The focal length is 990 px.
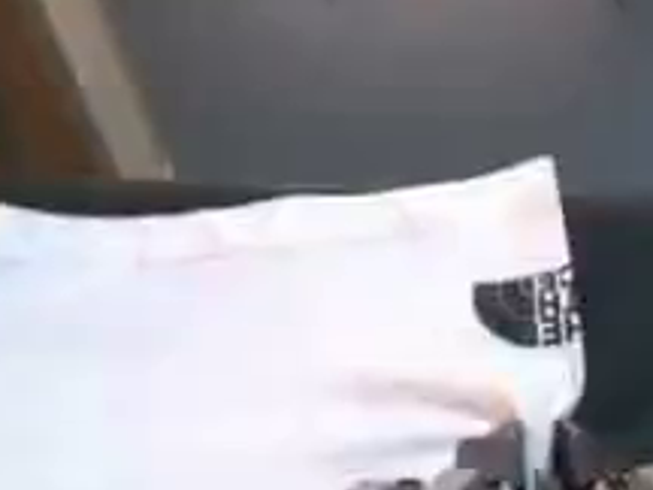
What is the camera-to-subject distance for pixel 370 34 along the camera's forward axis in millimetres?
1808

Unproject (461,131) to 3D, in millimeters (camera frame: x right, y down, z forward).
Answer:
(214, -178, 1543)

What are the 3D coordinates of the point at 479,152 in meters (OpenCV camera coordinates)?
(0.235, -0.141, 1.492)

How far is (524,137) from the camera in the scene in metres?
1.50

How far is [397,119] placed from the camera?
63.14 inches

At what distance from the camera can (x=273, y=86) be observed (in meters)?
1.74

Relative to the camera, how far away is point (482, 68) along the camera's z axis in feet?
5.43

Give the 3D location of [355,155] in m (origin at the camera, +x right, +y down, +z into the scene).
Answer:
(0.050, -0.140, 1.562)

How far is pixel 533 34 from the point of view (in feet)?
5.59

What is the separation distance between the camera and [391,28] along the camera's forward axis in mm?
1810

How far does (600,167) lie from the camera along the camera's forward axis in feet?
4.63

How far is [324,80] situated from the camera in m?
1.73
